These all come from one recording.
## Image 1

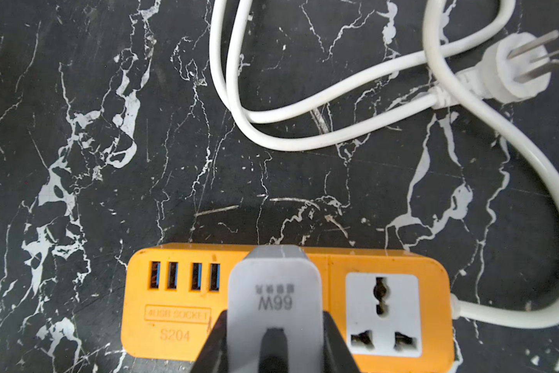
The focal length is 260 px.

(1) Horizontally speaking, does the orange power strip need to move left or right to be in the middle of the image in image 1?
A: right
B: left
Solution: A
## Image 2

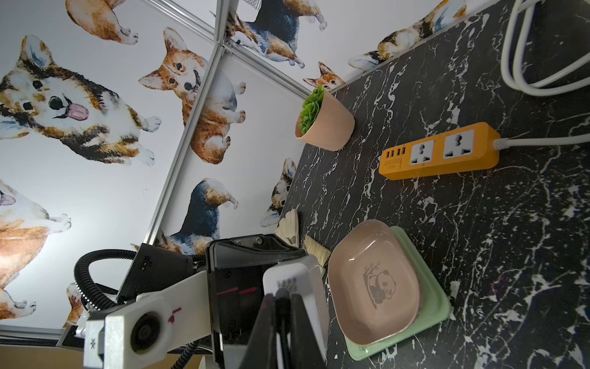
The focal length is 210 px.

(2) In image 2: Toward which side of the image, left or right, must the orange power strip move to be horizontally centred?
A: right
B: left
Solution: B
